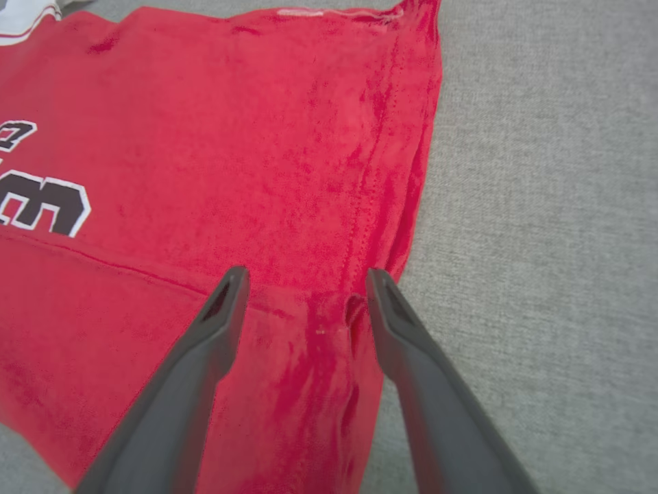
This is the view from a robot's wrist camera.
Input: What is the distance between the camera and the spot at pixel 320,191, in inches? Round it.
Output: 5 inches
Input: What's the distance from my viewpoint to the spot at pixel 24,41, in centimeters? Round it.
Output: 22 centimeters
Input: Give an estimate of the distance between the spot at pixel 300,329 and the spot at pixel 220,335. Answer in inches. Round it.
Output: 2 inches
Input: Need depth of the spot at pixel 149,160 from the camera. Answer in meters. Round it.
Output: 0.16 meters
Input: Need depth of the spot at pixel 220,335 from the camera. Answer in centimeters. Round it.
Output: 8 centimeters
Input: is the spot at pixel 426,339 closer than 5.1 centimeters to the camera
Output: no
